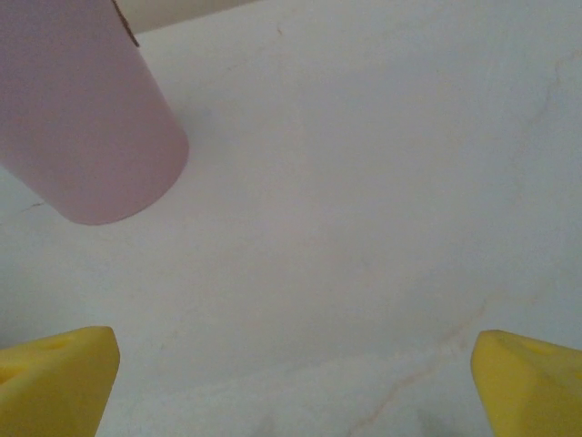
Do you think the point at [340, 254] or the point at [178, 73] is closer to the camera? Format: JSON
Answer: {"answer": "point at [340, 254]"}
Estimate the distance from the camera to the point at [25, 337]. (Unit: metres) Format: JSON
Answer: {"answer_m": 0.196}
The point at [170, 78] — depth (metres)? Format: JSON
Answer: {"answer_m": 0.324}
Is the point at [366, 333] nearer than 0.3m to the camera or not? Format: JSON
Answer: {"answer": true}
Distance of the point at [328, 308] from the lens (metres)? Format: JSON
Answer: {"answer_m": 0.174}
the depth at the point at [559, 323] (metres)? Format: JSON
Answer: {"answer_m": 0.151}
